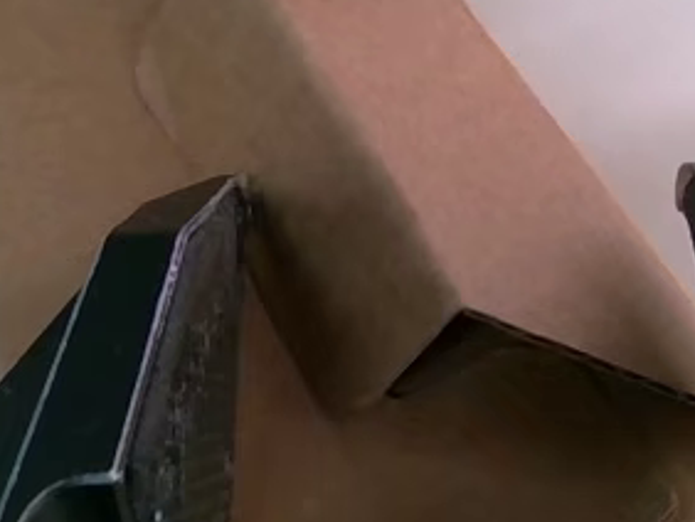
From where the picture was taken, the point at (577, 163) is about 11 centimeters away.
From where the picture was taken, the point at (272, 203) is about 10 centimeters away.
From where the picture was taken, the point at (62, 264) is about 11 centimeters away.
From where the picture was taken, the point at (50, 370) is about 7 centimeters away.
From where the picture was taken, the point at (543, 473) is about 9 centimeters away.
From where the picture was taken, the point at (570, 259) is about 10 centimeters away.
